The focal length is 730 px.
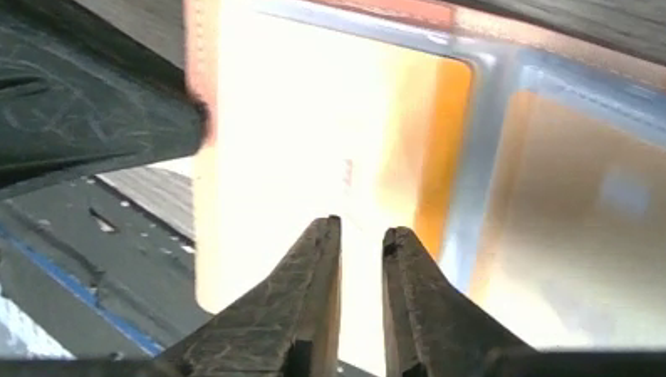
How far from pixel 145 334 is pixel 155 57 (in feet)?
0.490

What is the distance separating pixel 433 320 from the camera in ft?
0.305

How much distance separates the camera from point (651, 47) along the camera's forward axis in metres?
0.126

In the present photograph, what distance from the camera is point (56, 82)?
0.513ft

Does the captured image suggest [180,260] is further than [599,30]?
Yes

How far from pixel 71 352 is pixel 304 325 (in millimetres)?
269

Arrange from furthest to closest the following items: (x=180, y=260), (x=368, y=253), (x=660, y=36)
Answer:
(x=180, y=260) > (x=368, y=253) > (x=660, y=36)

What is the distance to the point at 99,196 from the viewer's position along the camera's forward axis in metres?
0.271

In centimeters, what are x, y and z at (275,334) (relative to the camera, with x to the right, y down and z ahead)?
(-0.7, 1.7, 8.9)

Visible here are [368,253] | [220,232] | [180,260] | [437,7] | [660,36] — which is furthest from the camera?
[180,260]

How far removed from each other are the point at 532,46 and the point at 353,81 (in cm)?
3.8

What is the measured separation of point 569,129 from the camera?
0.429ft

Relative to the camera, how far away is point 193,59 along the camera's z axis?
171mm

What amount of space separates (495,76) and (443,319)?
0.206 feet

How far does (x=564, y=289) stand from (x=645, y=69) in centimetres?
4.5

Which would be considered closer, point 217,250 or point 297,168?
point 297,168

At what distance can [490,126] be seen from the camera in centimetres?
14.1

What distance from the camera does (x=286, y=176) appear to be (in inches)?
6.86

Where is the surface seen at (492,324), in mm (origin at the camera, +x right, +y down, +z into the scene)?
(20, 17, 91)

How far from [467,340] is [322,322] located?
3.1cm

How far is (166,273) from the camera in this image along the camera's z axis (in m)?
0.261

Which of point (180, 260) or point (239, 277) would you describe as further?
point (180, 260)

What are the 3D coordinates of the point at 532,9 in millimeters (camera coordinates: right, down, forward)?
(39, -35, 138)
